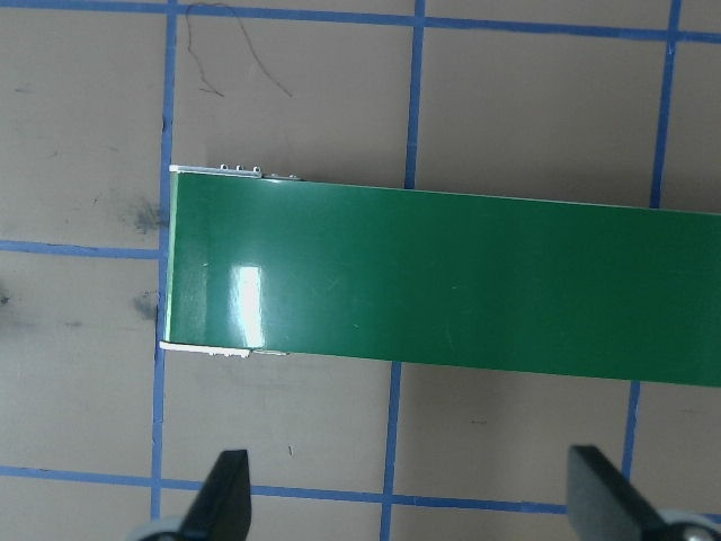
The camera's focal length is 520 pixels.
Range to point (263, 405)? 535 millimetres from the camera.
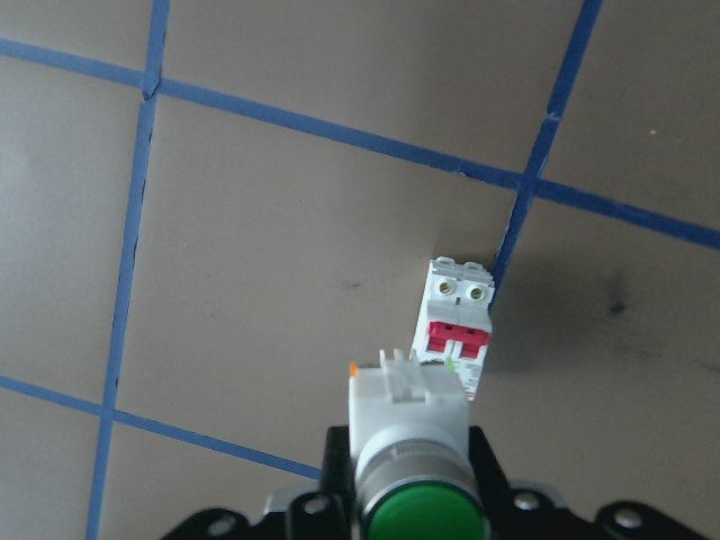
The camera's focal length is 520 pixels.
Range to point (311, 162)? 322 millimetres from the camera.
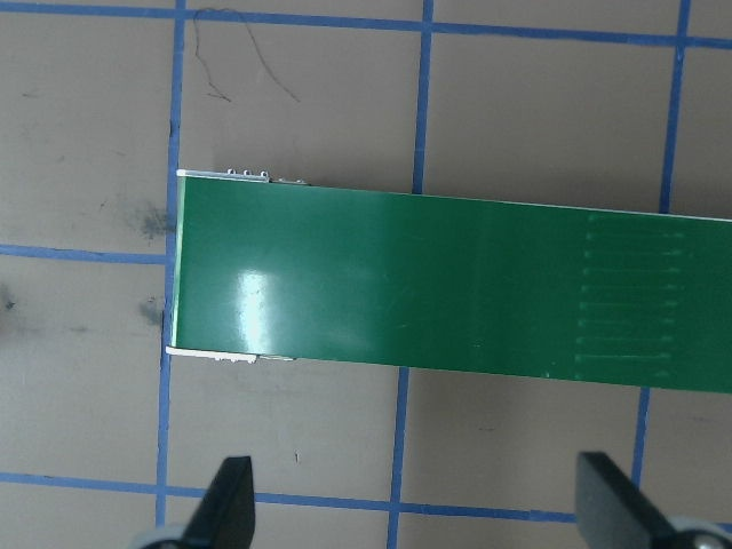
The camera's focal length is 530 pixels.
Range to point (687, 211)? 519 millimetres from the camera.
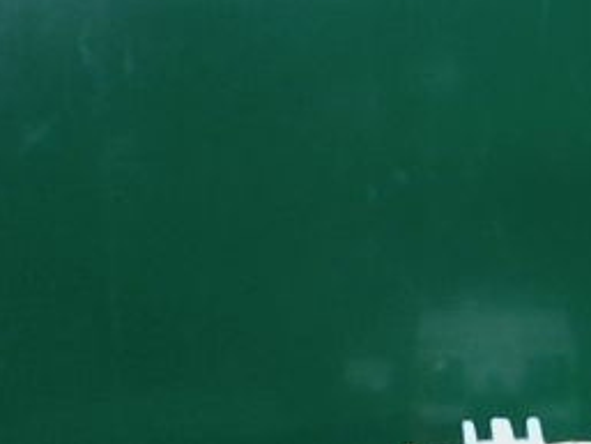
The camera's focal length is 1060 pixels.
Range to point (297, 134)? 164 millimetres from the camera.
